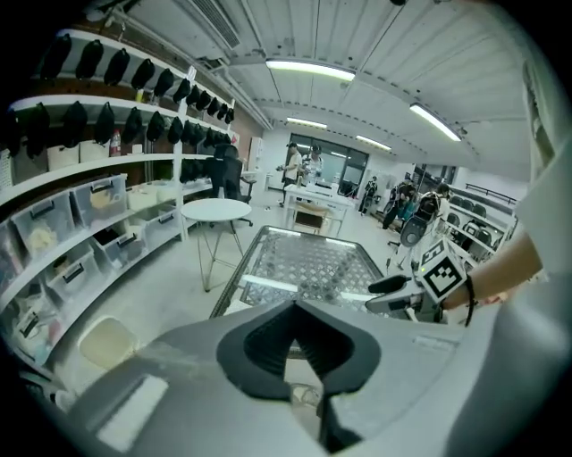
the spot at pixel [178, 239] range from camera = 1.44 metres.
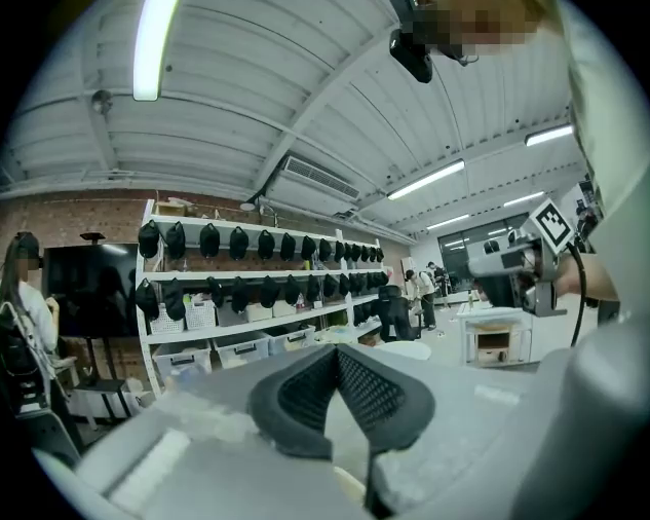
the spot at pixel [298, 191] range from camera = 2.01 metres.
